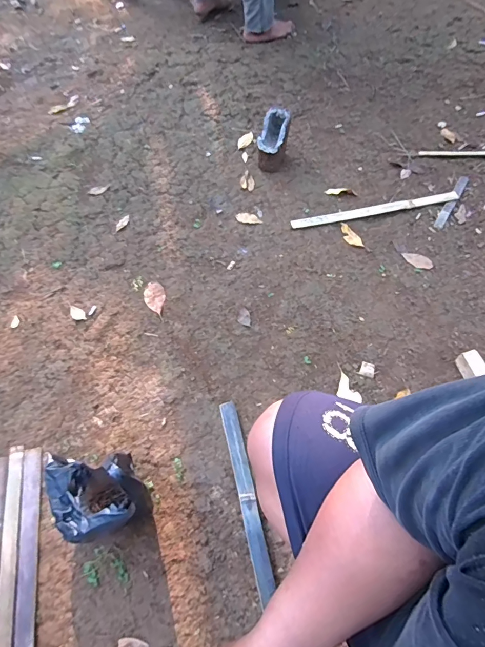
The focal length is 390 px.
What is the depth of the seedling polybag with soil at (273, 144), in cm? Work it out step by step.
Edge pixels: (277, 108), (266, 172)
Actual span ~ 20.9 cm
Span in the image = sqrt((277 - 266)**2 + (172 - 108)**2) = 65 px
Distance from the camera = focal length * actual span / span in the image = 390 * 20.9 / 65 = 125.4 cm
